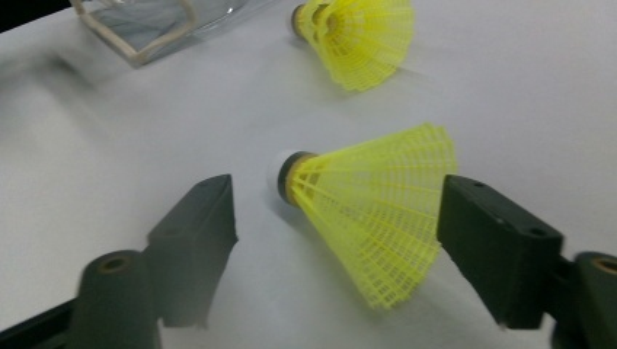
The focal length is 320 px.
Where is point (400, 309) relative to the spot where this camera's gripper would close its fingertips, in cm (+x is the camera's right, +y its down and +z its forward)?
(2.7, 4.5, 0.8)

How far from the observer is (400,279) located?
0.418 feet

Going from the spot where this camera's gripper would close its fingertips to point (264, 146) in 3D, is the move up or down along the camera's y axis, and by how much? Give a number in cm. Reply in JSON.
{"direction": "up", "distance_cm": 2.3}

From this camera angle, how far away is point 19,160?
22.7cm

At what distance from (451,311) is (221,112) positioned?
0.180m

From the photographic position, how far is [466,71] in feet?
0.681

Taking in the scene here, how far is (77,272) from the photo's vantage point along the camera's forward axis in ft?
0.515

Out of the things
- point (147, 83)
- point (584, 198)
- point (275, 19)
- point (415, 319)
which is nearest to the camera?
point (415, 319)

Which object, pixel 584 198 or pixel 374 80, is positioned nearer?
pixel 584 198

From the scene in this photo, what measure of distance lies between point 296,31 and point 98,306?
0.807ft

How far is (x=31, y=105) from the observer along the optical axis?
0.904 ft

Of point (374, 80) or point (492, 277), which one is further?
point (374, 80)

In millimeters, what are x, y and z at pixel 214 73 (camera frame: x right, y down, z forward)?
(-76, -81, 256)

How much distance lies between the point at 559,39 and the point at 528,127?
0.094 meters

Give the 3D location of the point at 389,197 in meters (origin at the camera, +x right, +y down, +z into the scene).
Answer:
(0.038, 0.011, 0.149)

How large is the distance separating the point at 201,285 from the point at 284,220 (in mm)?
86

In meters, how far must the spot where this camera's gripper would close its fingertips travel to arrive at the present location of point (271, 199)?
0.060

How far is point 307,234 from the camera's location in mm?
148

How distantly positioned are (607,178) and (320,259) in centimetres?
13.5

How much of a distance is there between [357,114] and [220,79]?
0.388 feet

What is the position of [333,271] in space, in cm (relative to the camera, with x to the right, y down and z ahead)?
(1.1, 4.1, 13.4)

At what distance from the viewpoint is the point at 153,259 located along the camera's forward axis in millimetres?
65

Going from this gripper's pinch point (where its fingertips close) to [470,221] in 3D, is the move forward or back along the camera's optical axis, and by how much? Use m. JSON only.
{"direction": "back", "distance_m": 0.034}

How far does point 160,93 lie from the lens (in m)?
0.250

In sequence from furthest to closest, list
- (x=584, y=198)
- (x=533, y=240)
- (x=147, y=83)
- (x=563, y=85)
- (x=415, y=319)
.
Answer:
1. (x=147, y=83)
2. (x=563, y=85)
3. (x=584, y=198)
4. (x=415, y=319)
5. (x=533, y=240)

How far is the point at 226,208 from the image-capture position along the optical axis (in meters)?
0.087
